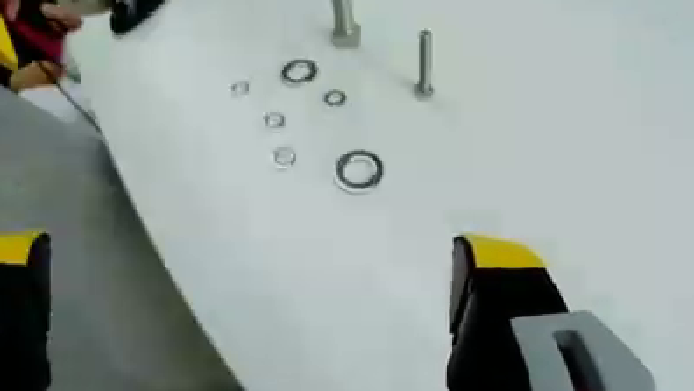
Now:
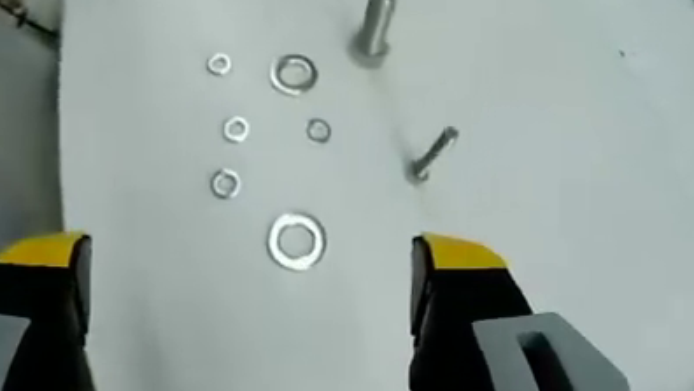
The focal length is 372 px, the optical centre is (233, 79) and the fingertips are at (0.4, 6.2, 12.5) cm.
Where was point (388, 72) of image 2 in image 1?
[366, 43]
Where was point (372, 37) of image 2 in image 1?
[344, 22]
